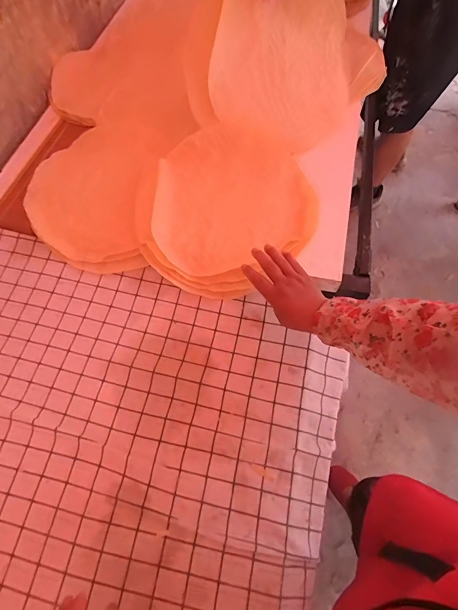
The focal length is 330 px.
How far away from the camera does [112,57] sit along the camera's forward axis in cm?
100.6

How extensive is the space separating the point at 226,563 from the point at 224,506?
0.068 metres

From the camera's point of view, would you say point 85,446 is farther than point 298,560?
Yes

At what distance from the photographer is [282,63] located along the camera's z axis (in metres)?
0.734

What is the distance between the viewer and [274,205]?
690 millimetres

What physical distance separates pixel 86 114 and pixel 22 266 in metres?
0.461

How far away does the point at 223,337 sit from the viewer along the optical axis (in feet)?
1.961

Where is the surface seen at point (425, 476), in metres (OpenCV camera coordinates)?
(0.668, 0.584, 1.131)

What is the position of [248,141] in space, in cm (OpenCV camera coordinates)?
(4.4, -36.2, 73.6)

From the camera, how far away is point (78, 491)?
498 mm

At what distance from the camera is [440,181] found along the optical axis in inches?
68.87

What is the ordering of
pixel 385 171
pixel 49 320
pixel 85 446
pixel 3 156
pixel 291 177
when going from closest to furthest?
pixel 85 446 → pixel 49 320 → pixel 291 177 → pixel 3 156 → pixel 385 171

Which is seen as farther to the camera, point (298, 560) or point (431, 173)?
point (431, 173)

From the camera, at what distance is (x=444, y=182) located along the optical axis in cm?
174.9

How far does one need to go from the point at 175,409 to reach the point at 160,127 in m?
0.631

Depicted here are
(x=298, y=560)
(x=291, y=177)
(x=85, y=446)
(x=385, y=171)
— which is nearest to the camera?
(x=298, y=560)

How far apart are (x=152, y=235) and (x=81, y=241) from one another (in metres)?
0.158

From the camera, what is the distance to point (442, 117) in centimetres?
195.0

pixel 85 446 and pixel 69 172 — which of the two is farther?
pixel 69 172

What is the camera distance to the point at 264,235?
0.655 m

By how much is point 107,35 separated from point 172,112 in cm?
60.8

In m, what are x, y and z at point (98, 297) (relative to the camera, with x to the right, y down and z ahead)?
(-0.254, -0.014, 0.648)

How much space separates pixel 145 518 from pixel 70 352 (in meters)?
0.303
